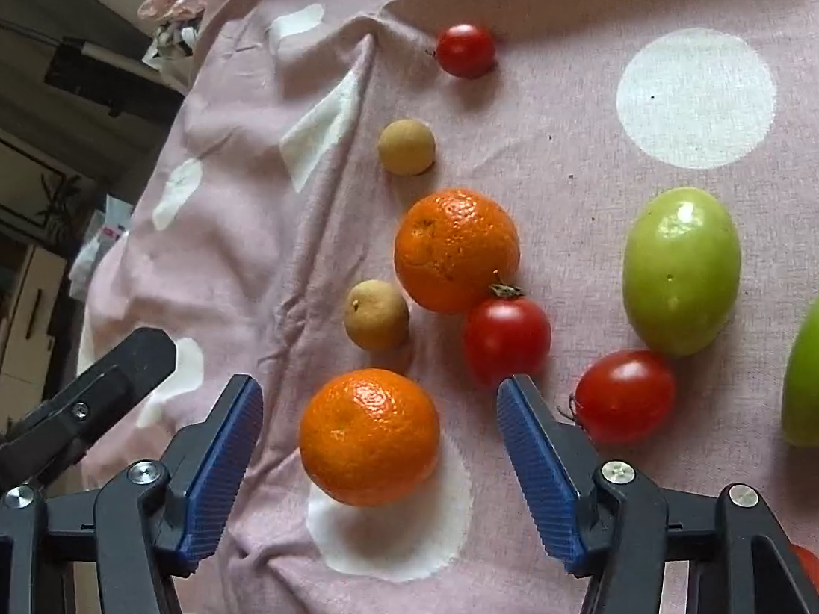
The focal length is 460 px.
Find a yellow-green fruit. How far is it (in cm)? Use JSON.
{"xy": [376, 308], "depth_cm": 16.6}
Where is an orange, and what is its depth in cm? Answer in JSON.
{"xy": [368, 429], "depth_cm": 12.5}
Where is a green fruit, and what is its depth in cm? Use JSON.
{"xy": [684, 247], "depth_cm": 9.7}
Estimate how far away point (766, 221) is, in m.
0.107
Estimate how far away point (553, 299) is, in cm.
14.9
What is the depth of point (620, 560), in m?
0.053
